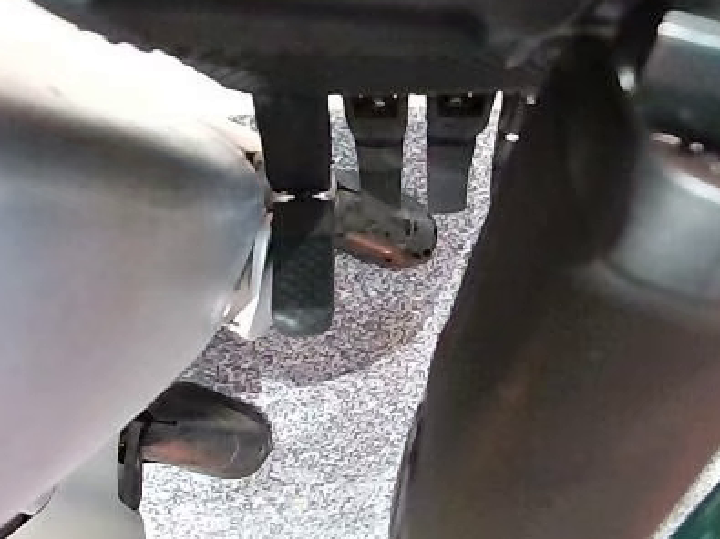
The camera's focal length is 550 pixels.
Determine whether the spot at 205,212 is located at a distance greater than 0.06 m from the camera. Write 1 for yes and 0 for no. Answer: 1
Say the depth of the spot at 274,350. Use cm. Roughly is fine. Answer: 54 cm or so.
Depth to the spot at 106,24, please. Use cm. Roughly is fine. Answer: Approximately 6 cm.
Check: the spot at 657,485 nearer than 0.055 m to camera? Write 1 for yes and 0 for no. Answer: 0
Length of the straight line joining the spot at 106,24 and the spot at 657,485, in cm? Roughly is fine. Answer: The distance is about 9 cm.
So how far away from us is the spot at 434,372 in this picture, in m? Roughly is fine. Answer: Estimated at 0.09 m.
